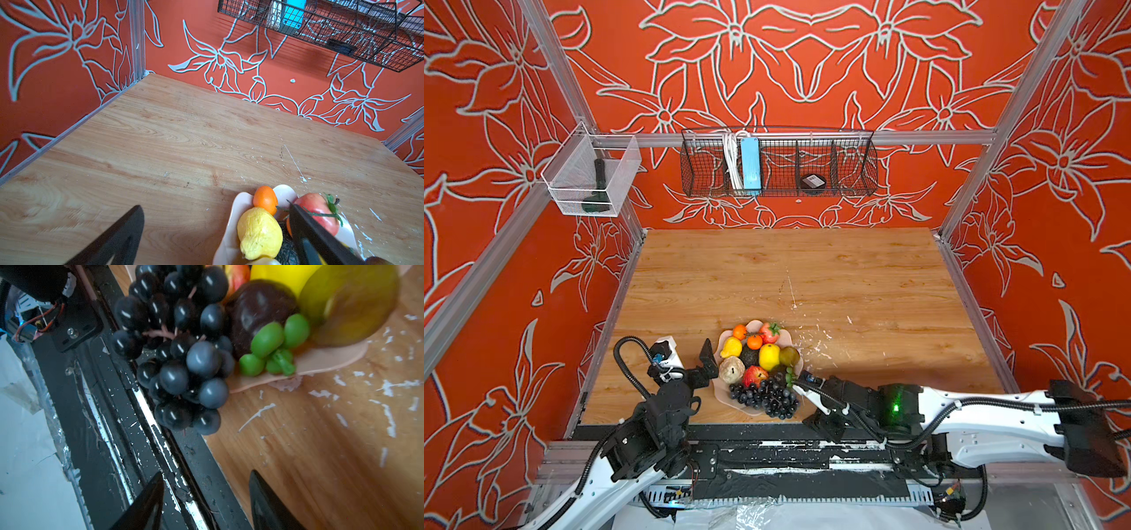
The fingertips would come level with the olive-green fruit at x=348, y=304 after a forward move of 31 mm.
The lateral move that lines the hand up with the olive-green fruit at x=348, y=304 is 79 mm to the right.
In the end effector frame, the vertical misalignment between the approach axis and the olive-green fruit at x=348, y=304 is 91 mm up.
